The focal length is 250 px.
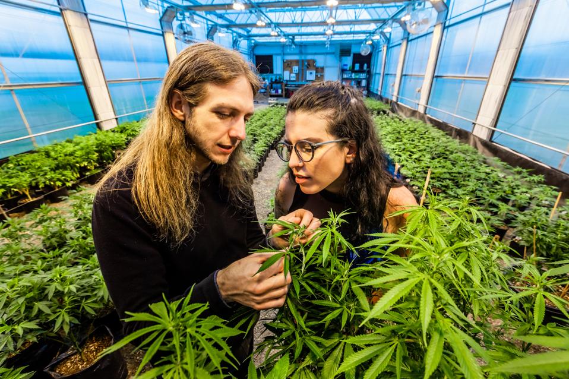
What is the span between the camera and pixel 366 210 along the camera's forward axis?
1289mm

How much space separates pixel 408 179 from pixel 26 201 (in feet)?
17.5

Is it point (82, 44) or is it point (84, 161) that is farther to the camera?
point (82, 44)

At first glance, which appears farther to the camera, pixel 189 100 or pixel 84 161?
pixel 84 161

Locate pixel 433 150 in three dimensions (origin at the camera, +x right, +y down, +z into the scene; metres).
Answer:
(2.50, -0.65, 4.19)

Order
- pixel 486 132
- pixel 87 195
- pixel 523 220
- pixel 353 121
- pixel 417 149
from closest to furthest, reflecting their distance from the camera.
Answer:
pixel 353 121
pixel 523 220
pixel 87 195
pixel 417 149
pixel 486 132

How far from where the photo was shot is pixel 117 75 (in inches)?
291

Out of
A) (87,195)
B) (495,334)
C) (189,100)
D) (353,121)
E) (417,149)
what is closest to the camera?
(495,334)

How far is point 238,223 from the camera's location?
1.16 metres

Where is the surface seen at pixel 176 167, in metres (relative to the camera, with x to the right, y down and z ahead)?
(-0.42, -0.09, 0.97)

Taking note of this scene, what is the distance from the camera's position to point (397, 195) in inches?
53.1

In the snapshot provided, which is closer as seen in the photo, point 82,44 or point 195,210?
point 195,210

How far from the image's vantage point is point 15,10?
15.6 feet

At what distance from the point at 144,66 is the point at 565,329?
35.9 feet

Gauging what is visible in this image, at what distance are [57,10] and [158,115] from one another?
747cm

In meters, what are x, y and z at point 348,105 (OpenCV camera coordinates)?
(0.33, -0.43, 1.27)

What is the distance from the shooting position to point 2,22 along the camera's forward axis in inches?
178

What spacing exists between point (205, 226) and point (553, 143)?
5.38 metres

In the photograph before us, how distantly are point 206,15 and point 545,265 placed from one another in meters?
15.8

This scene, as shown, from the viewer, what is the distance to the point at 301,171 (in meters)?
1.24

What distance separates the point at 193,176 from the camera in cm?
103

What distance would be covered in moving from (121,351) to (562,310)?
7.24 feet

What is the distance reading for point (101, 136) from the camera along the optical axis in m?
5.18
